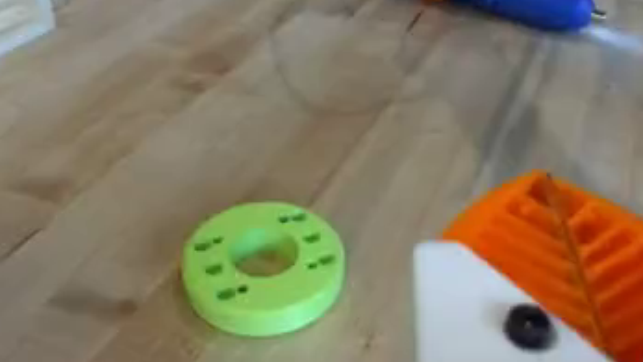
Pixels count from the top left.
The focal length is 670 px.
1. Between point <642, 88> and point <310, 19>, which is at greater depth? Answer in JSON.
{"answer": "point <310, 19>"}
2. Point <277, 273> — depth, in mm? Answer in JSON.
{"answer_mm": 381}
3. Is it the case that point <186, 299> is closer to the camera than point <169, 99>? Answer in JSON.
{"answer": true}
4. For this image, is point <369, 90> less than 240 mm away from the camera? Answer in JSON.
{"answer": false}
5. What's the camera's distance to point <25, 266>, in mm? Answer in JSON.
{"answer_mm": 396}
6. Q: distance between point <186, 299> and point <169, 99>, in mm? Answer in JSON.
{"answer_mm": 208}
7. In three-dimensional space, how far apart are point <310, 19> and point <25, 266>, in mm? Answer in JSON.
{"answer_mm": 358}
